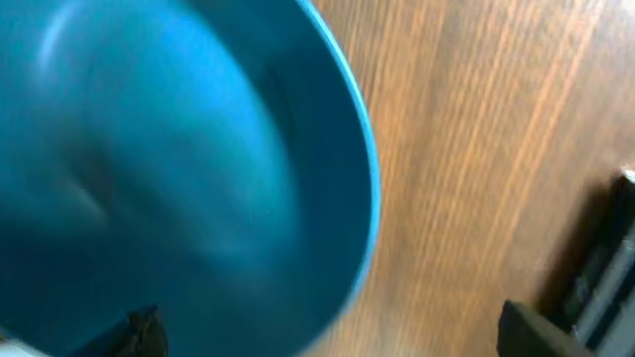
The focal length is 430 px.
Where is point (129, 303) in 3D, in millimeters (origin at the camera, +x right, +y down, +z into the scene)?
(-83, 55, 189)

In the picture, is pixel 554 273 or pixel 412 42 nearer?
pixel 412 42

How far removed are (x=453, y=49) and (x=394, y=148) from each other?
4.5 cm

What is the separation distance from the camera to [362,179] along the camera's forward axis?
137mm

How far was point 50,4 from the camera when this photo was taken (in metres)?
0.164

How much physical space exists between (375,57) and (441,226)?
0.079 meters

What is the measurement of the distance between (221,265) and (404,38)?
0.130m

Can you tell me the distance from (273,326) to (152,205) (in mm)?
82

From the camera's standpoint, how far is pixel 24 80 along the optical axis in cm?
17.6

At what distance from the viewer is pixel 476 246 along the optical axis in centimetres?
18.9

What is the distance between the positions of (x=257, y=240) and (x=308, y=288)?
0.040 meters

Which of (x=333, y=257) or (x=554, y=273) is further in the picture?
(x=554, y=273)

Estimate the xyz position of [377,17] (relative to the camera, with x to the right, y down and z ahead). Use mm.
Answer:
(22, -60, 157)

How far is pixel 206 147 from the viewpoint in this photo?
18.8cm

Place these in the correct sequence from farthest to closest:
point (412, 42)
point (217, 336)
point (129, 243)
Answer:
point (129, 243) → point (217, 336) → point (412, 42)

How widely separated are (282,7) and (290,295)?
0.113 metres

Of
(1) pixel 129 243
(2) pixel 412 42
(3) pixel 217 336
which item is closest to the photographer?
(2) pixel 412 42

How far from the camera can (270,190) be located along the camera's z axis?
192 millimetres

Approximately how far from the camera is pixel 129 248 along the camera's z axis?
7.97 inches

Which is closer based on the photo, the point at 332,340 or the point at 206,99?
the point at 206,99

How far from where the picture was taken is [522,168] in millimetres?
171

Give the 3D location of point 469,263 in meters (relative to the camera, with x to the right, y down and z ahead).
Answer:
(0.069, 0.039, 0.193)

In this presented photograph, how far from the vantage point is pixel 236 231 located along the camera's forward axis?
20.1cm
